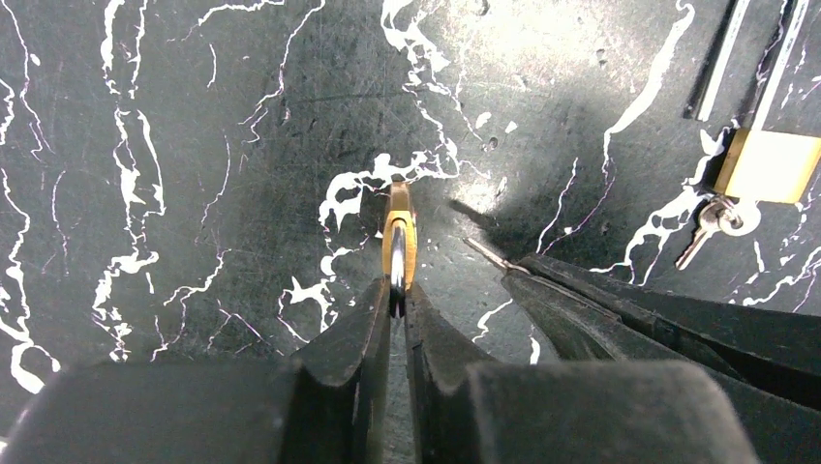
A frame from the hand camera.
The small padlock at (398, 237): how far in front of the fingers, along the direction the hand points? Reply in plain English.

The small padlock at (398, 237) lies ahead of the gripper tips, along the gripper axis, by 1.2 cm.

